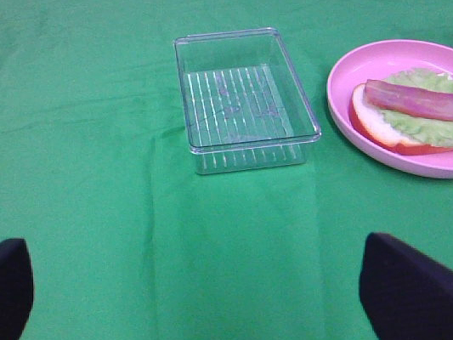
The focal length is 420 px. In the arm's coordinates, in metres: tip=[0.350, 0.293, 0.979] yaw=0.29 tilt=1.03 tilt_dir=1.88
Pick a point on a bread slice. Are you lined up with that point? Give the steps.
Bread slice: pixel (365, 117)
Where the gripper would land if lowered straight down: below the picture
Offset right in the picture ≈ 0.186 m
Offset up in the picture ≈ 0.268 m
Picture right, in the arm's axes = (cos(yaw), sin(yaw)) = (cos(0.29), sin(0.29)) = (0.958, 0.286)
Picture up, in the arm's axes = (-sin(yaw), cos(yaw)) = (-0.286, 0.958)
Move = offset right × picture right + offset up × picture up = 0.186 × (0.958, 0.286) + 0.268 × (-0.286, 0.958) = (0.102, 0.310) m
Goal = tip + move = (0.350, 0.293) + (0.102, 0.310) = (0.452, 0.603) m
Length of the move = √(0.102² + 0.310²) = 0.326 m
Lined up (within 0.02 m)? 0.326 ≥ 0.02, so no
